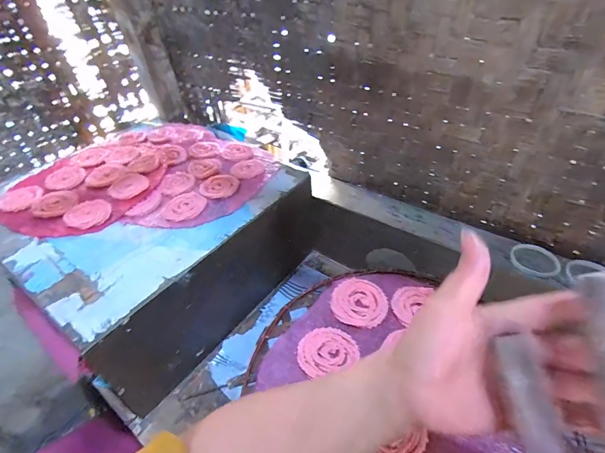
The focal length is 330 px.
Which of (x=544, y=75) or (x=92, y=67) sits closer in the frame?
(x=544, y=75)

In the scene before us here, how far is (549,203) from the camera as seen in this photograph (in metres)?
0.669

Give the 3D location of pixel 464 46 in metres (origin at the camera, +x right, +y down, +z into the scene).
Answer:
(0.287, -0.317, 0.586)

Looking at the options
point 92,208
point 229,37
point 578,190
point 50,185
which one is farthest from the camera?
point 229,37

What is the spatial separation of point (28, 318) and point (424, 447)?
47.27 inches

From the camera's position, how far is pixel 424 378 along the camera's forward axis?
0.203 metres

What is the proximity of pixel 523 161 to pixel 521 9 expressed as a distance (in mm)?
262

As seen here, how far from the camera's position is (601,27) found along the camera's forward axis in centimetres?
46.5

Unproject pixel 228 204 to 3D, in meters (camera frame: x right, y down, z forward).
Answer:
(-0.150, -0.045, 0.677)

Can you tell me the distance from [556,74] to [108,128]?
1.244 m

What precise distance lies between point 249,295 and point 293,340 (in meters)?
0.295

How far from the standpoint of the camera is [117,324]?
1.574 feet

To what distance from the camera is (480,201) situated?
0.755 m

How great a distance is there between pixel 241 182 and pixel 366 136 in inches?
13.58

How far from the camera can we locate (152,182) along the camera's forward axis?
0.740m

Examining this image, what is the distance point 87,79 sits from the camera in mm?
1053

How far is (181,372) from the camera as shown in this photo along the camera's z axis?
2.138 feet

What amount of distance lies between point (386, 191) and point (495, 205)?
25.9 cm

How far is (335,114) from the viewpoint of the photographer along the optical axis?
2.860 feet

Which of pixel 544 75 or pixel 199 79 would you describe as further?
pixel 199 79

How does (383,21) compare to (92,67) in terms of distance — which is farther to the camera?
(92,67)

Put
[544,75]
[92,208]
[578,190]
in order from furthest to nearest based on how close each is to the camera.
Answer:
[92,208], [578,190], [544,75]

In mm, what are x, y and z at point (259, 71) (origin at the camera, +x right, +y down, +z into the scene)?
(-126, -451, 965)
